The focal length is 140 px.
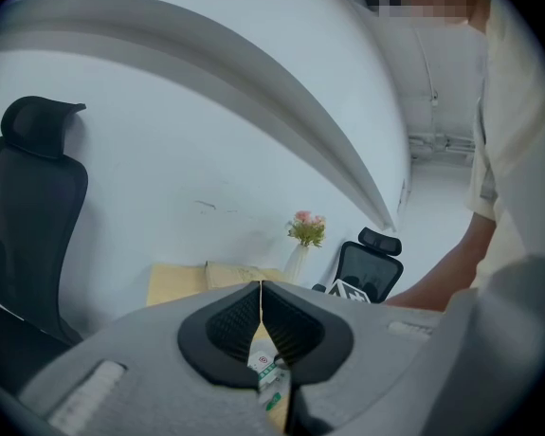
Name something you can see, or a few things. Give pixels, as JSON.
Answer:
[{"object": "pack", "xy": [270, 380]}]

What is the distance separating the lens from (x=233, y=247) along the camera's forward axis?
0.592 meters

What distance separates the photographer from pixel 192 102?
350mm

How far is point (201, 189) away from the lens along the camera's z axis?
1.498 ft

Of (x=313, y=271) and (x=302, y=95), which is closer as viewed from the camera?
(x=302, y=95)

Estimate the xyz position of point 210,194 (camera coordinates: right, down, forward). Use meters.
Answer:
(-0.221, -0.083, 0.481)

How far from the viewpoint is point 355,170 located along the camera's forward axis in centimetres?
89.1

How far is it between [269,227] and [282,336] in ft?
1.974

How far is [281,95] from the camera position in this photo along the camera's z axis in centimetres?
46.9

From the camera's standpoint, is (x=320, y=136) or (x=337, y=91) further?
(x=320, y=136)

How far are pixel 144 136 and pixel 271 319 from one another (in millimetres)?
546

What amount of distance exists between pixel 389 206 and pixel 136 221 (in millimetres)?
2121

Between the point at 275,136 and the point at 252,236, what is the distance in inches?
17.92

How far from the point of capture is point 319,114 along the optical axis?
0.507m

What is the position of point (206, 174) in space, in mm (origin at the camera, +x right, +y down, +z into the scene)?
(-229, -149, 451)

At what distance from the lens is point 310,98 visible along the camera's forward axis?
433 mm

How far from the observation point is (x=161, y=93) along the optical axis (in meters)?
0.282

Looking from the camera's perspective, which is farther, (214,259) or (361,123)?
(361,123)
